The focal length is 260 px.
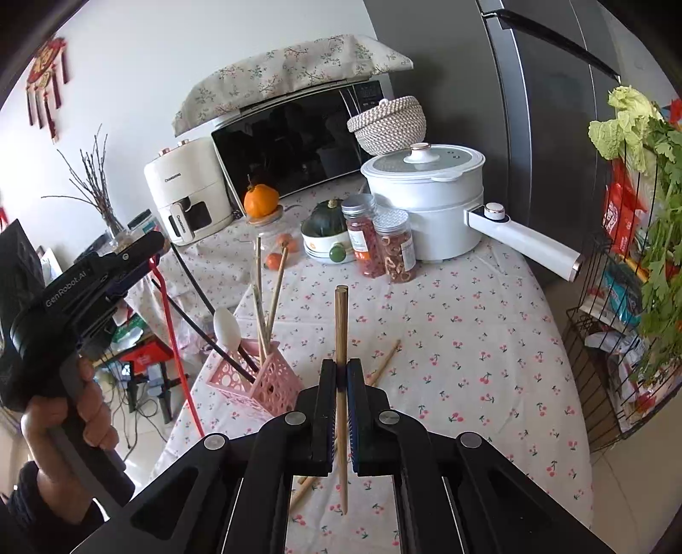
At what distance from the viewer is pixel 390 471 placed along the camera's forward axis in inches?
2.48

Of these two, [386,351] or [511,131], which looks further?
[511,131]

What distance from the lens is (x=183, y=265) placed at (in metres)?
0.27

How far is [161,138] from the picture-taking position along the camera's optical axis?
63.3 cm

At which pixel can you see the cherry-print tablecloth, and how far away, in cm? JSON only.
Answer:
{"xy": [469, 341], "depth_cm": 33.3}

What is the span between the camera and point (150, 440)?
66.5 centimetres

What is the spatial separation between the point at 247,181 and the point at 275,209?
14.3 cm

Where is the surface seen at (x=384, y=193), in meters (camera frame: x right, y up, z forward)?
(0.069, 0.178, 0.411)

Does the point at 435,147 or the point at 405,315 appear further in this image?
the point at 435,147

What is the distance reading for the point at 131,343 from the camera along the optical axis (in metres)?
0.74

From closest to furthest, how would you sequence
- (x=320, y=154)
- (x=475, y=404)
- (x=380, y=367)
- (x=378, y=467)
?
1. (x=378, y=467)
2. (x=475, y=404)
3. (x=380, y=367)
4. (x=320, y=154)

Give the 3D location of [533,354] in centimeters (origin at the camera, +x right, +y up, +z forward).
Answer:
(25.3, -7.2, 27.9)

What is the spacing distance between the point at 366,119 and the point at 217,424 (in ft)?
1.95

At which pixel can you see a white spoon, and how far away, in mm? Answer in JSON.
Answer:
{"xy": [227, 327], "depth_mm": 289}

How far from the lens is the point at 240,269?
2.439 ft

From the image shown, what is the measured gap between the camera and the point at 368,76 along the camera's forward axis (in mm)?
475

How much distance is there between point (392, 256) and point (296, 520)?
405mm

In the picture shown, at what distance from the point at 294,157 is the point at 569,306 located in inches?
36.42

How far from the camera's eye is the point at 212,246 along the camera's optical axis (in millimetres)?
690
